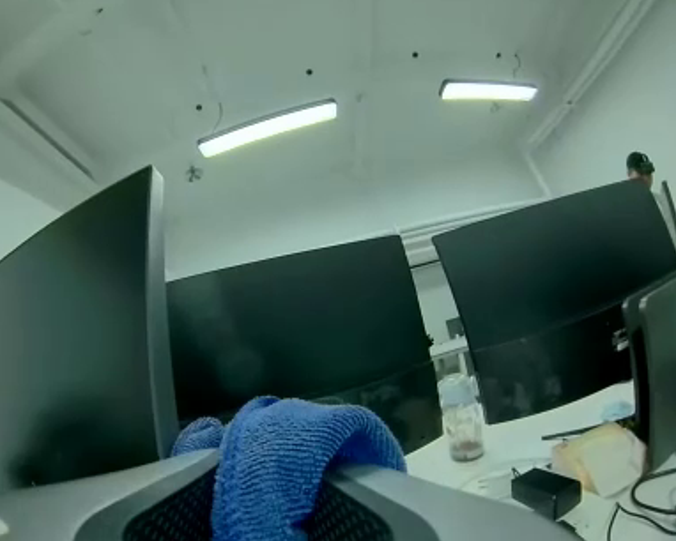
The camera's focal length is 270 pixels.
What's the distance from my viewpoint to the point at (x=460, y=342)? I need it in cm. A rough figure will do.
Close to 266 centimeters.
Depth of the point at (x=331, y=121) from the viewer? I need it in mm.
Around 2865 millimeters.
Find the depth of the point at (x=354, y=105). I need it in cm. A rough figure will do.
The point at (x=354, y=105) sits about 277 centimeters away.
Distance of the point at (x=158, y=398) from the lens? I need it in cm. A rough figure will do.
I'd say 8 centimeters.
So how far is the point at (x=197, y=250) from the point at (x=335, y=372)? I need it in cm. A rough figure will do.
approx 332 centimeters
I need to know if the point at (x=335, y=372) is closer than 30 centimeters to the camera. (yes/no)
no
